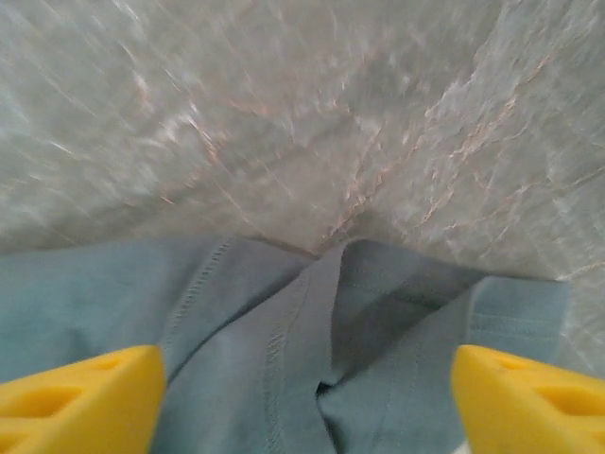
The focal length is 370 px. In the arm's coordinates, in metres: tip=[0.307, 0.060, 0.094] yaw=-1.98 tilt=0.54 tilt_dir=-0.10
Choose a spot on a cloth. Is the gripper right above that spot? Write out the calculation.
Cloth: pixel (297, 354)
Going straight down, the gripper lands at: (323, 336)
Gap right in the image ~ -0.009 m
Gap up in the image ~ -0.006 m
Image right, in the arm's axes = (cos(yaw), sin(yaw)) = (cos(-1.98), sin(-1.98)) = (-0.398, -0.917)
Image up, in the arm's axes = (-sin(yaw), cos(yaw)) = (0.917, -0.398)
Move = gap right * image right + gap up * image up = -0.009 * (-0.398, -0.917) + (-0.006) * (0.917, -0.398) = (-0.002, 0.011) m
New position = tip + move = (0.307, 0.060) + (-0.002, 0.011) = (0.305, 0.071) m
Length of the move = sqrt((-0.002)**2 + 0.011**2) = 0.011 m
Lined up (within 0.02 m)? 0.011 < 0.02, so yes
